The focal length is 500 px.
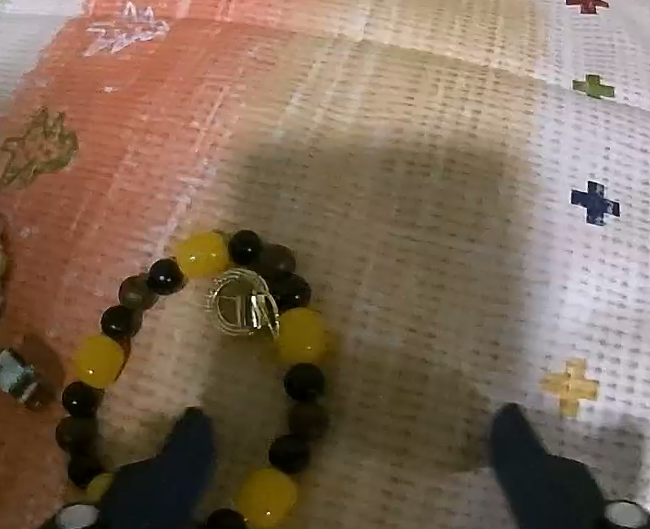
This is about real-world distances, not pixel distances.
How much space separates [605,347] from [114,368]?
0.425 ft

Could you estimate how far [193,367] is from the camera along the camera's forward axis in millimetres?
122

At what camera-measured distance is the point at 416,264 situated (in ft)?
0.433

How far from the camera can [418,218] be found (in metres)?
0.138

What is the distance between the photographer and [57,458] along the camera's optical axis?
11.2 centimetres

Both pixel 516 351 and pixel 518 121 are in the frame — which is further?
pixel 518 121

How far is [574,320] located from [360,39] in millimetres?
125

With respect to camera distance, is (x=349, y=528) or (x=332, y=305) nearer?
(x=349, y=528)

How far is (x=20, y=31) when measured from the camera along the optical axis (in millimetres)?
200

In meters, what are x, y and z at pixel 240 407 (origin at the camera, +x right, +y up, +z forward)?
(-0.021, -0.034, 0.117)

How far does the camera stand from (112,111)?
16.5 centimetres

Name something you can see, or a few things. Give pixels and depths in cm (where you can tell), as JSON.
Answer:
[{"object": "small silver ring", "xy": [10, 374]}, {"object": "gold charm", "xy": [244, 302], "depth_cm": 12.6}, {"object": "yellow-and-dark bead bracelet", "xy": [198, 380]}]

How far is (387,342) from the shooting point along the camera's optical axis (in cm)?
12.3

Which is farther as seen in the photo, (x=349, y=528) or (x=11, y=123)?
(x=11, y=123)

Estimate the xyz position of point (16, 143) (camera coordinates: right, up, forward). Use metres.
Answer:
(-0.119, 0.048, 0.164)

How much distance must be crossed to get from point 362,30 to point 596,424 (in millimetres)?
156

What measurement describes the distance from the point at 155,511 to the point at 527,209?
0.123m

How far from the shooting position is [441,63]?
167 millimetres
